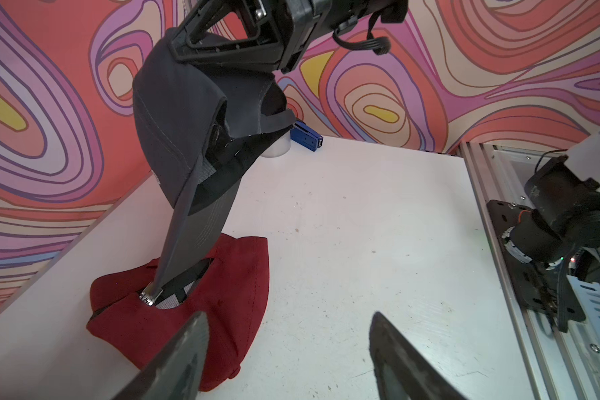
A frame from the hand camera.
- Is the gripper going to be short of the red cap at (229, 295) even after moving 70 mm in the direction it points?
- yes
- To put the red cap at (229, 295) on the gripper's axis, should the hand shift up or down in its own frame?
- down
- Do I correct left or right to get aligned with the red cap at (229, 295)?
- left
